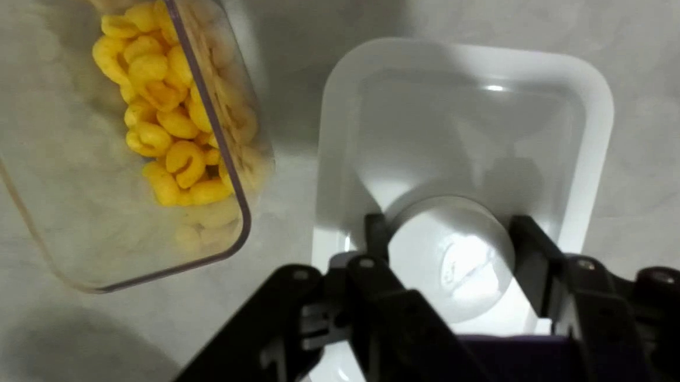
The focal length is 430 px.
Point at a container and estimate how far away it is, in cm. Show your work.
Location: (473, 124)
Opposite edges: (318, 175), (593, 202)
Apparent span = √((593 - 318)² + (202 - 175)²) = 276 px
Actual span ≈ 11.3 cm
Depth = focal length × actual span / apparent span = 430 × 11.3 / 276 = 17.6 cm
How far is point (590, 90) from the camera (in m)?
0.162
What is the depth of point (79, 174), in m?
0.348
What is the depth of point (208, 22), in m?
0.293
